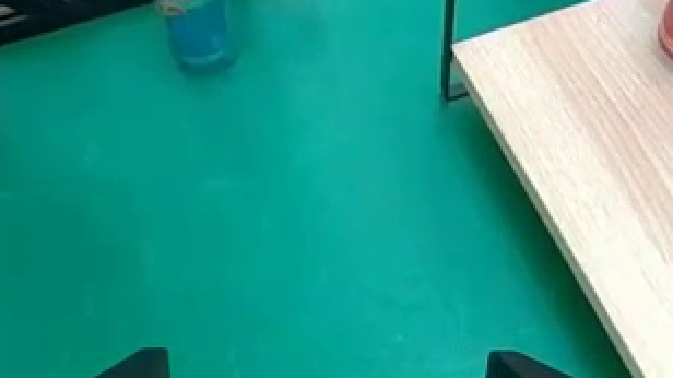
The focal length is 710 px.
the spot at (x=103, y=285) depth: 45cm
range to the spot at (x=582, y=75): 46cm
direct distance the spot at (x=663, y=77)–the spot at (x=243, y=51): 29cm
